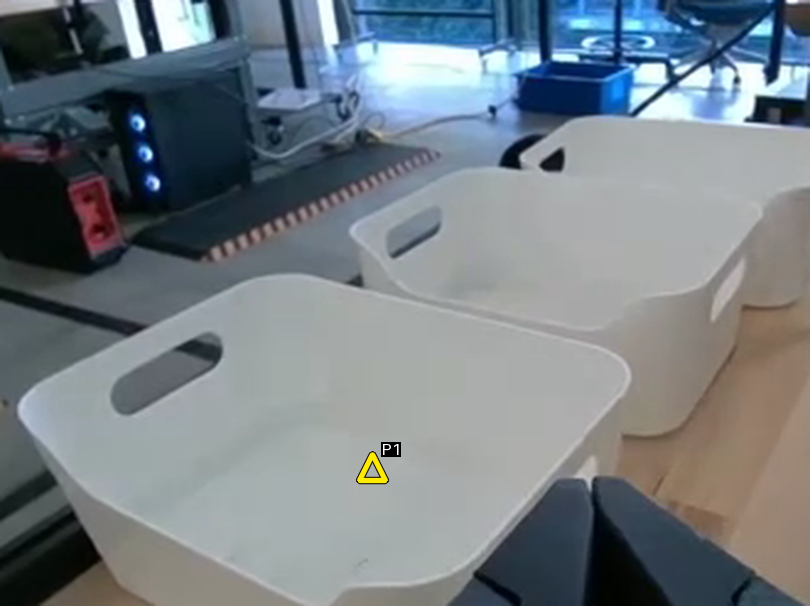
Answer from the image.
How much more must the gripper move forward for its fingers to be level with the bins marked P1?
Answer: Around 23.1 centimetres forward.
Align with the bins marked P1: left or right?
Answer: Should be left.
